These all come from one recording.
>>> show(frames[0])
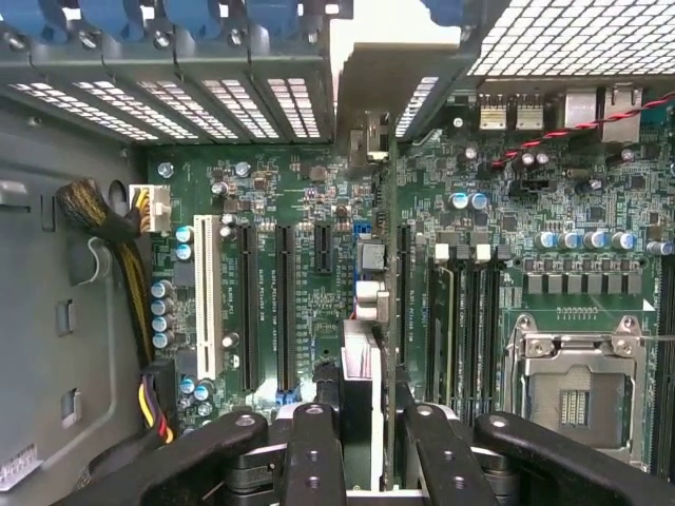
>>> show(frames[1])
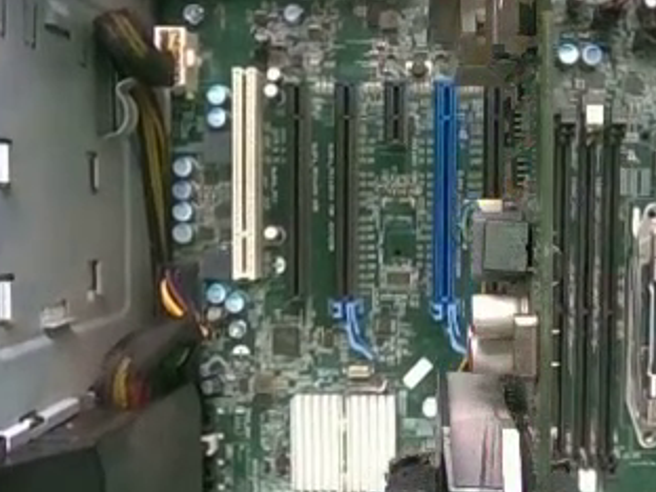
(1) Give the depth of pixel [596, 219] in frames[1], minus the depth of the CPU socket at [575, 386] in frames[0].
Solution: 11.2 cm
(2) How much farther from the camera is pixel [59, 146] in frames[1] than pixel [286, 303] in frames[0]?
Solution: 5.7 cm
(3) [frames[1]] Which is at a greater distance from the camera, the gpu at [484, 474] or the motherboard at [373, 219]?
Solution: the motherboard
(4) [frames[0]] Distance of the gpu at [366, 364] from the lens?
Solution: 12.7 cm
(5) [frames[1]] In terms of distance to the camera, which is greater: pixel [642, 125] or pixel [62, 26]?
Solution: pixel [642, 125]
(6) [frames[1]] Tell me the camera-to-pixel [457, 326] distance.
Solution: 33.8 cm
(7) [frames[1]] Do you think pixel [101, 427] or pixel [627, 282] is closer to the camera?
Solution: pixel [101, 427]
